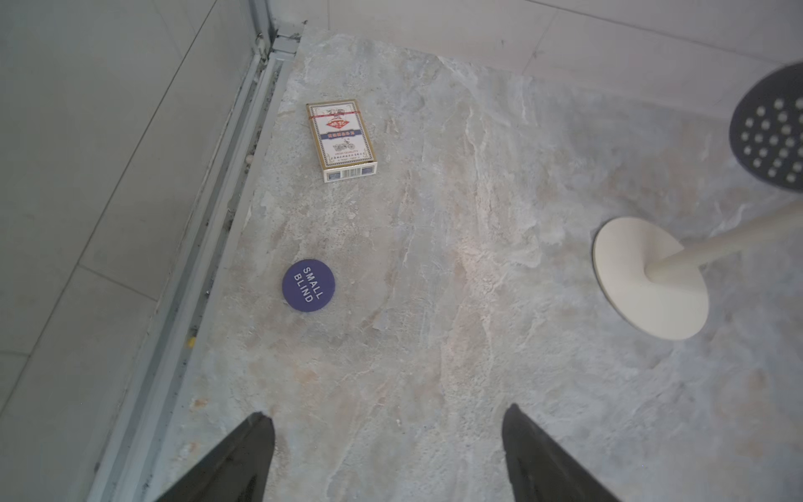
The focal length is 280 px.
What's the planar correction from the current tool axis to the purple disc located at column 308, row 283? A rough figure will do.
Left 8 cm and down 4 cm.
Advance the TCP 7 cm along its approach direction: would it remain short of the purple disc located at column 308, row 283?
Yep.
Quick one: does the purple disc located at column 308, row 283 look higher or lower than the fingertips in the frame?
Higher.
